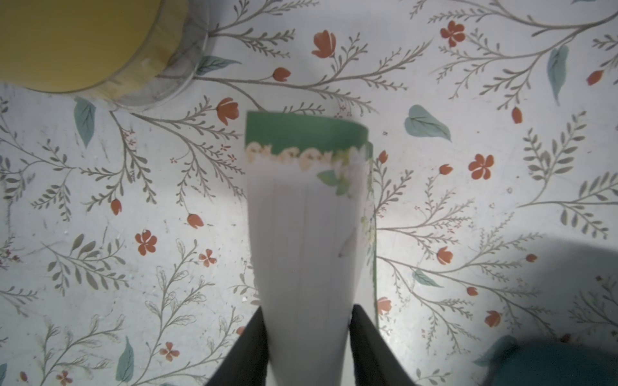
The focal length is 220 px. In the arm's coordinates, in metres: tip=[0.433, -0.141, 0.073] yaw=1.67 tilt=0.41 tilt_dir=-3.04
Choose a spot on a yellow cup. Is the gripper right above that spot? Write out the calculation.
Yellow cup: at (77, 43)
Where the gripper would land: (308, 315)
Offset right in the picture ≈ -0.085 m
Offset up in the picture ≈ 0.103 m
Picture right, in the arm's axes = (cos(yaw), sin(yaw)) = (cos(1.67), sin(1.67)) = (-0.099, 0.995)
Picture up, in the arm's axes = (-sin(yaw), cos(yaw)) = (-0.995, -0.099)
Move = offset right · picture right + offset up · picture up = -0.085 · (-0.099, 0.995) + 0.103 · (-0.995, -0.099) = (-0.094, -0.095) m
Target = tip + move = (0.433, -0.141) + (-0.094, -0.095) = (0.339, -0.236) m
Distance to move = √((-0.094)² + (-0.095)²) = 0.134 m
Lined up (within 0.02 m)? 0.134 ≥ 0.02, so no
